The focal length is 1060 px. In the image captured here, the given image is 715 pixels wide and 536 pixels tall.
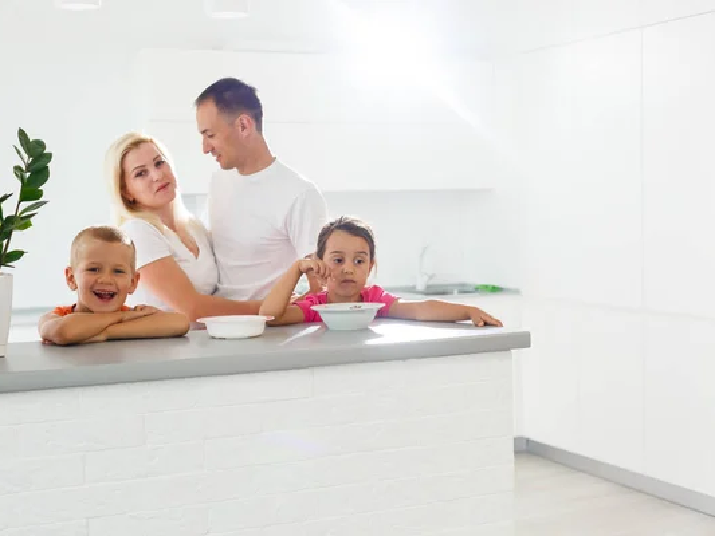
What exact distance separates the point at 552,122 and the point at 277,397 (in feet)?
11.1

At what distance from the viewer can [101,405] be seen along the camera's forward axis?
7.21 feet

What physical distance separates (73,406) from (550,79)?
3757 mm

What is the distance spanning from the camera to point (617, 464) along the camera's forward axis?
5.00 meters

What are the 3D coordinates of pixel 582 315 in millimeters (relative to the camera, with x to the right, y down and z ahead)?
(1097, 232, 5170)

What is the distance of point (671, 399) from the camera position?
4.68 m

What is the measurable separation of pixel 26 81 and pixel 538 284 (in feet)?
9.00

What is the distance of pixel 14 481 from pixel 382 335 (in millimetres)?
927

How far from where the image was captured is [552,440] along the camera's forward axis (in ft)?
17.8

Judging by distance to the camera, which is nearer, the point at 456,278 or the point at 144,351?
the point at 144,351

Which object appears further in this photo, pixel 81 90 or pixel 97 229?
pixel 81 90

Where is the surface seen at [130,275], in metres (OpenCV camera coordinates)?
(-0.56, 0.02, 2.61)

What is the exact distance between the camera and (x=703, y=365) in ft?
14.8

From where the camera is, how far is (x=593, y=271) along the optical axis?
16.8ft

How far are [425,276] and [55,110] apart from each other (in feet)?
7.22

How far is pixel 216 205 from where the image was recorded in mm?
3489

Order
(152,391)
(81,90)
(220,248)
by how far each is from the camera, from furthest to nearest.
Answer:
1. (81,90)
2. (220,248)
3. (152,391)

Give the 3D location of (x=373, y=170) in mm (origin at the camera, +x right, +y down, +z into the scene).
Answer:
(83, -500, 5447)

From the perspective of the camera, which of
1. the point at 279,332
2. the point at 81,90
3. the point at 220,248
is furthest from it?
the point at 81,90

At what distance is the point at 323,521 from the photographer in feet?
7.92

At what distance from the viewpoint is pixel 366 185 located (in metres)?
5.44

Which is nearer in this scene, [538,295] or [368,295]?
[368,295]

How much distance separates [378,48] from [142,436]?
3.85 m
